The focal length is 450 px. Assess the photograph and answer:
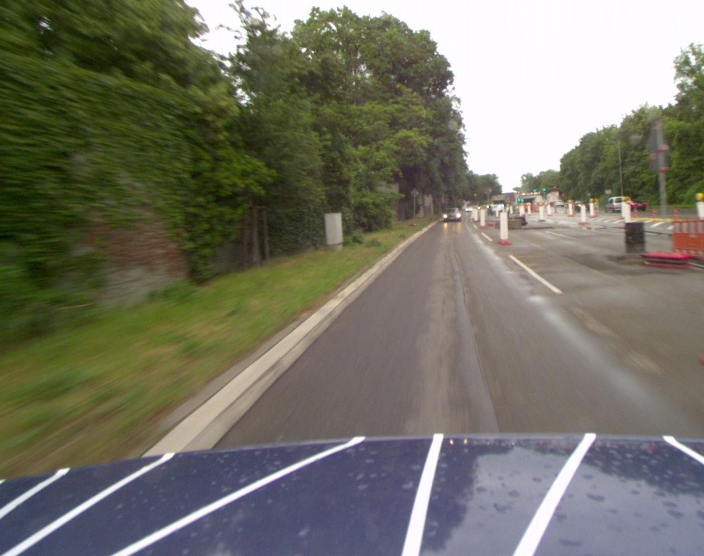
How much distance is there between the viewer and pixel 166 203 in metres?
9.77

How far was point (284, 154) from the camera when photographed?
45.6 ft

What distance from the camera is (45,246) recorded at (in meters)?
8.10

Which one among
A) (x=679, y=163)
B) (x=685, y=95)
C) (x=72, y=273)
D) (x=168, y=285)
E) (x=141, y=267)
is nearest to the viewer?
(x=72, y=273)

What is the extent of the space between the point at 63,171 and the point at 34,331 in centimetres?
274

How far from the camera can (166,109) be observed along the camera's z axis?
9537 millimetres

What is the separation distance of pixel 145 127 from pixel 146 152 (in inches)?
19.3

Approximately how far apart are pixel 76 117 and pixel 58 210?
1.56 m

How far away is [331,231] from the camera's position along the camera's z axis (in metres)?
16.1

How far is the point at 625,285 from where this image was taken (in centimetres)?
815

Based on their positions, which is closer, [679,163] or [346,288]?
[346,288]

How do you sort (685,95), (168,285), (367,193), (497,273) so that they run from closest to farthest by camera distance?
(168,285) < (497,273) < (367,193) < (685,95)

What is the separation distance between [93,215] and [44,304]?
1.77m

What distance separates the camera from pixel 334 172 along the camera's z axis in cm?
1845

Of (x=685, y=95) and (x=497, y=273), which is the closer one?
(x=497, y=273)

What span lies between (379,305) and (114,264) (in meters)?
4.69

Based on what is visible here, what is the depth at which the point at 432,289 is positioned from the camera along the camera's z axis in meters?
9.04

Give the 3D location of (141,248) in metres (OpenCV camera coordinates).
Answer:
(-3.74, -0.62, 9.26)

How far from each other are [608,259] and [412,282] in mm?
6057

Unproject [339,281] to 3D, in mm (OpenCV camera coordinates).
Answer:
(-134, 50, 9334)

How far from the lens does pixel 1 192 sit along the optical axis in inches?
304

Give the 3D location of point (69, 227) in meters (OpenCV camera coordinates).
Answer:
(-4.40, -0.90, 8.26)

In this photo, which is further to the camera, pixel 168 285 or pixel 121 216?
pixel 168 285
